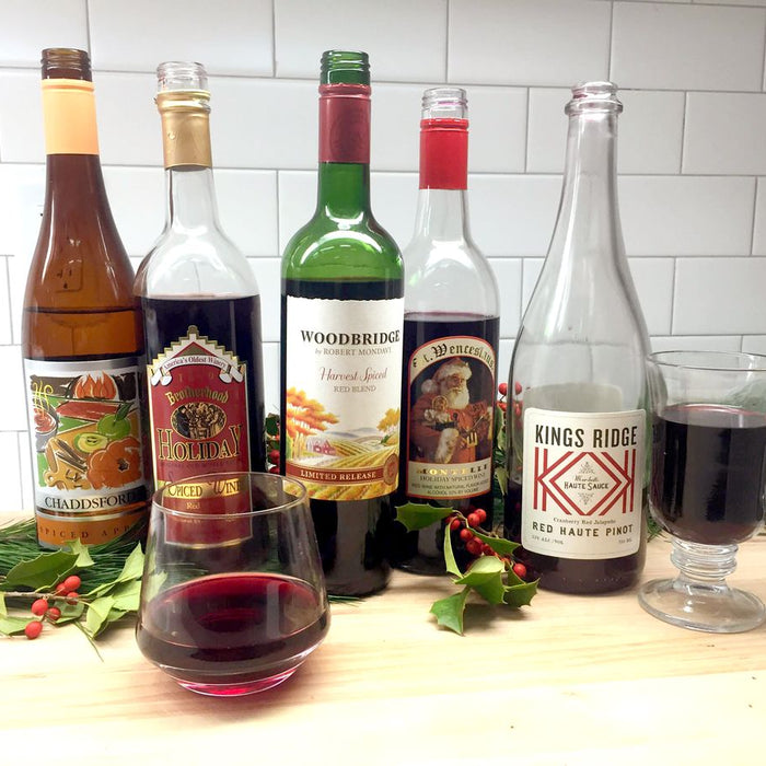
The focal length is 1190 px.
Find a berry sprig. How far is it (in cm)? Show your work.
Pixel: (480, 570)
Opposite edges: (411, 502), (511, 606)
Apparent size = sqrt((511 - 411)**2 + (606 - 502)**2) = 144 px
Physical size ~ 8.3 cm
Distance = focal length * physical size / apparent size = 1190 * 8.3 / 144 = 68.6 cm
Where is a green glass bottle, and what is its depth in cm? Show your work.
Pixel: (346, 344)
Opposite edges: (341, 50), (346, 593)
Apparent size = sqrt((346 - 341)**2 + (593 - 50)**2) = 543 px
Physical size ~ 30.5 cm
Distance = focal length * physical size / apparent size = 1190 * 30.5 / 543 = 66.8 cm
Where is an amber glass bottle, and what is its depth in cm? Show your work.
Pixel: (79, 333)
Opposite edges: (66, 48), (92, 543)
Apparent size = sqrt((92 - 66)**2 + (543 - 48)**2) = 496 px
Physical size ~ 29.6 cm
Distance = focal length * physical size / apparent size = 1190 * 29.6 / 496 = 71.0 cm
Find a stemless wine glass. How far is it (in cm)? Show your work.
Pixel: (232, 582)
Opposite edges: (225, 694), (239, 473)
Apparent size = sqrt((239 - 225)**2 + (694 - 473)**2) = 221 px
Physical size ~ 10.8 cm
Distance = focal length * physical size / apparent size = 1190 * 10.8 / 221 = 58.2 cm
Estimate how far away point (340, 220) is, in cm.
66.9
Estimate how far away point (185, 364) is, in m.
0.678
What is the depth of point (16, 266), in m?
0.907
